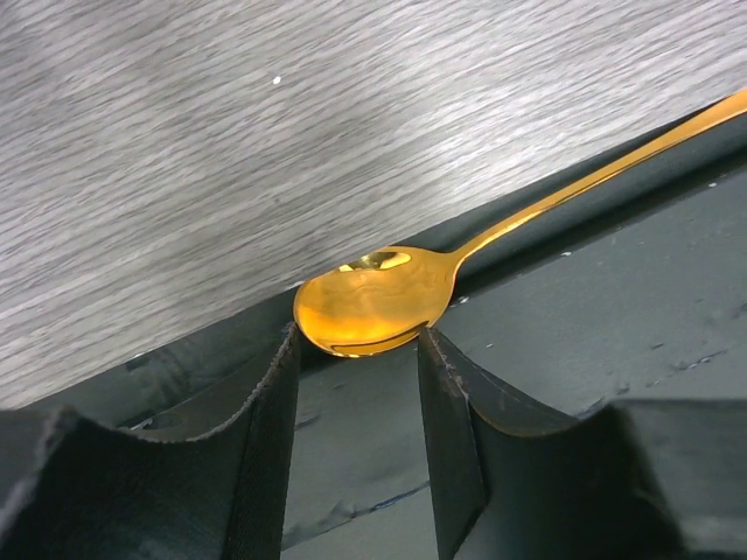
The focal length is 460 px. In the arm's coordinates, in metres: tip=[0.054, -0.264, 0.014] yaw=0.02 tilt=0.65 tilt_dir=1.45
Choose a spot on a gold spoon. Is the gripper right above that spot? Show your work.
Gold spoon: at (369, 306)
Spot straight below the gripper: (364, 338)
Gap right in the image ≈ 0.001 m
Gap up in the image ≈ 0.010 m
Image right, in the arm's axes = (cos(yaw), sin(yaw)) = (cos(0.02), sin(0.02)) = (1.000, 0.020)
Image up, in the arm's axes = (-sin(yaw), cos(yaw)) = (-0.020, 1.000)
Move = gap right × image right + gap up × image up = 0.001 × (1.000, 0.020) + 0.010 × (-0.020, 1.000) = (0.001, 0.010) m
New position = tip + move = (0.054, -0.264) + (0.001, 0.010) = (0.055, -0.254) m
Distance to move = √(0.001² + 0.010²) = 0.010 m
Lined up (within 0.02 m)? 0.010 < 0.02, so yes
